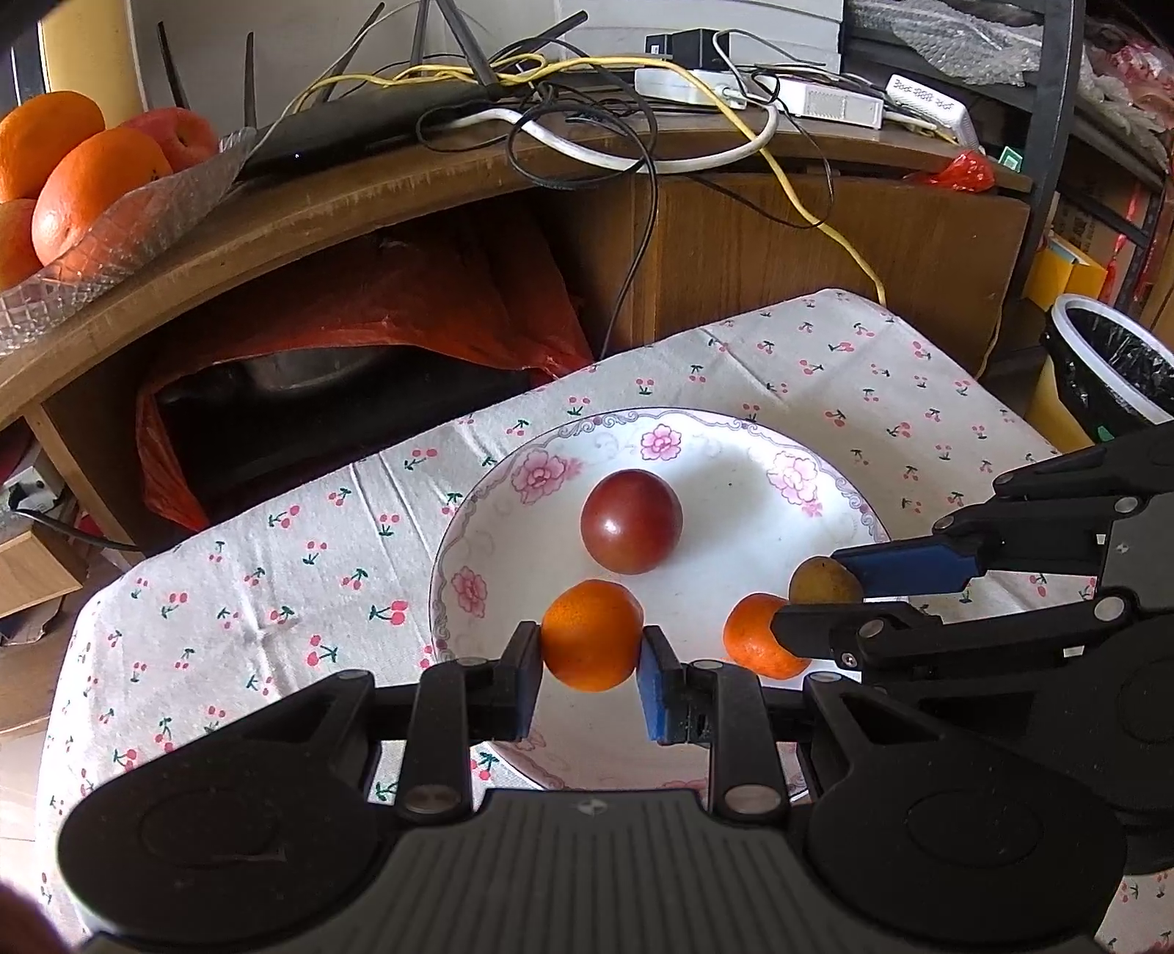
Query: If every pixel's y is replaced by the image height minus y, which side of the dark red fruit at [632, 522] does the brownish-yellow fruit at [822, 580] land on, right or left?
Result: right
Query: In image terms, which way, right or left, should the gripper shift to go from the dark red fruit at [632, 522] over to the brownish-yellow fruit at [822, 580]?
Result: right
